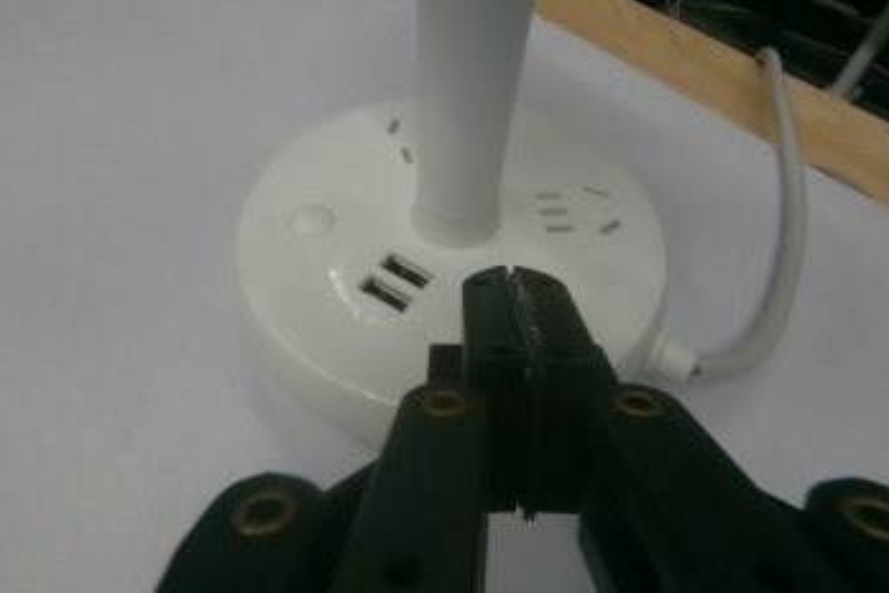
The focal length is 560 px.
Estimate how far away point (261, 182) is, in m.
0.16
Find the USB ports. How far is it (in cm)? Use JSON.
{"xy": [387, 292], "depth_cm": 13.5}
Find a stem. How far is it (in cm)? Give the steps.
Pixel: (468, 95)
Opposite edges: (418, 111), (512, 114)
Size in pixels = √((512 − 418)² + (114 − 111)²) = 94 px
Real size ≈ 2.0 cm
Distance = focal length × real size / size in pixels = 560 × 2.0 / 94 = 11.9 cm
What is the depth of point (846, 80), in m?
1.40
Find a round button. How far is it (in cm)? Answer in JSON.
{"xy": [312, 218], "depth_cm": 14.9}
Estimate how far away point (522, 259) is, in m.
0.14
